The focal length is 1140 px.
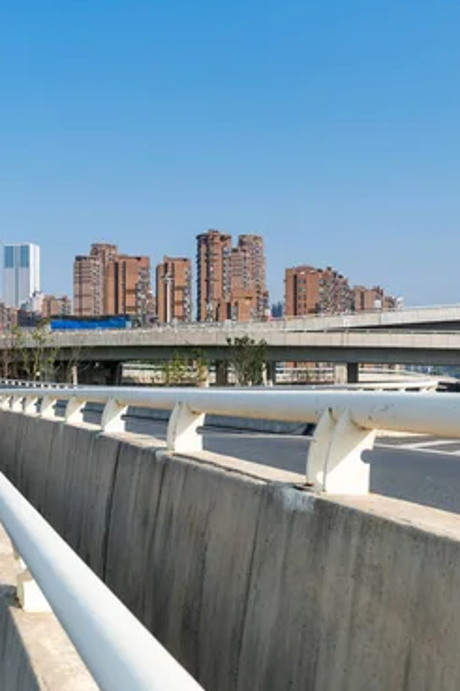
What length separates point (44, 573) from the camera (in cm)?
334

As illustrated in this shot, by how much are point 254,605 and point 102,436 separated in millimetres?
4657

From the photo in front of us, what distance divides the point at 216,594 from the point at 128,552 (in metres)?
2.35

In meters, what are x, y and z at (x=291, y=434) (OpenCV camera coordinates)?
(1.47, 2.11, 27.08)

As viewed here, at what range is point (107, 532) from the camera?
28.2 ft

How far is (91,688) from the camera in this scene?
135 inches

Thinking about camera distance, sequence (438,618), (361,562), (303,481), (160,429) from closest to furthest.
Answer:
(438,618)
(361,562)
(303,481)
(160,429)

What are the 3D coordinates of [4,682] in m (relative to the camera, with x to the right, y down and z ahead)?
(-0.84, 1.25, 4.33)

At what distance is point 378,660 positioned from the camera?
3610 mm

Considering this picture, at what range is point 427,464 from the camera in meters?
16.2

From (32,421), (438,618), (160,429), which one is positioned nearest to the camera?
(438,618)

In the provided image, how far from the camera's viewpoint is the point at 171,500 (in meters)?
6.77

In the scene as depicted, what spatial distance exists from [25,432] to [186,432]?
8.57 meters

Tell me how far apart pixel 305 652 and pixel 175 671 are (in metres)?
2.20

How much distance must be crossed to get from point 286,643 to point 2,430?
1480 cm

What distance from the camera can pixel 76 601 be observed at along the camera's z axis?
2.79m

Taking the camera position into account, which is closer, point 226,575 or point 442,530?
point 442,530

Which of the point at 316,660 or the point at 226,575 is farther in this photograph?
the point at 226,575

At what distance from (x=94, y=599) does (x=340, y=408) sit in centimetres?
222

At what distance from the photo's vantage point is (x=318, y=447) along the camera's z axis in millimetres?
4825

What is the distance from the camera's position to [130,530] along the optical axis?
781 centimetres

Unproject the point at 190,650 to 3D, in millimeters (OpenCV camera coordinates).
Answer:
(-198, 1538, 5855)

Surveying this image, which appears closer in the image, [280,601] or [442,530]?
[442,530]
